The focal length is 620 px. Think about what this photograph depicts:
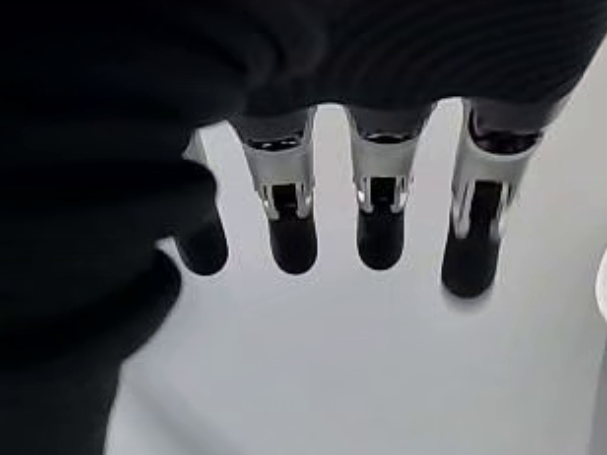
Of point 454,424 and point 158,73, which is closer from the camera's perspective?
point 158,73

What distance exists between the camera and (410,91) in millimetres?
92

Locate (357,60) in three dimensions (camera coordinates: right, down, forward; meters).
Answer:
(0.007, -0.022, 0.084)

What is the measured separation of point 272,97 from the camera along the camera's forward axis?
9.1cm

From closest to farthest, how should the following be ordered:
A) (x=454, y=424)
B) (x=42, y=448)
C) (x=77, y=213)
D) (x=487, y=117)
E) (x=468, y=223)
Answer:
(x=77, y=213) → (x=42, y=448) → (x=487, y=117) → (x=468, y=223) → (x=454, y=424)

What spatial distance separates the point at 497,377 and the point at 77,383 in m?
0.456

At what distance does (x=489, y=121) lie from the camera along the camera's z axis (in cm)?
11.3

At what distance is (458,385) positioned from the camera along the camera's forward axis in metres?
0.483

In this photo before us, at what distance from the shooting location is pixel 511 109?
0.102 meters

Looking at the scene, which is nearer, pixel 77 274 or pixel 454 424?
pixel 77 274

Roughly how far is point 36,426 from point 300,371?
0.447 m

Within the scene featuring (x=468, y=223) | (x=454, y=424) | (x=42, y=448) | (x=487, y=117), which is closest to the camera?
(x=42, y=448)

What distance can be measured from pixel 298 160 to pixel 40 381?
0.094 metres

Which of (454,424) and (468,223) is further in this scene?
(454,424)

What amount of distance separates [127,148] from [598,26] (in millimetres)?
64

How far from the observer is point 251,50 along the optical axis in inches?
2.56

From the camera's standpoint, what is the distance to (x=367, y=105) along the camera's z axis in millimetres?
95

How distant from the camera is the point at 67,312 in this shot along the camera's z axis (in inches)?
2.54

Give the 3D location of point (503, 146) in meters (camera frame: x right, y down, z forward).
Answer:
(0.041, -0.017, 0.128)

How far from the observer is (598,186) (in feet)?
1.617

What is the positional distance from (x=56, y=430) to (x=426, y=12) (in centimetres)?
6.8

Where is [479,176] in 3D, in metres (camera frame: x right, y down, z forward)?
(0.040, -0.012, 0.141)

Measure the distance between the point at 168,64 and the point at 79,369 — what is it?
0.118 feet
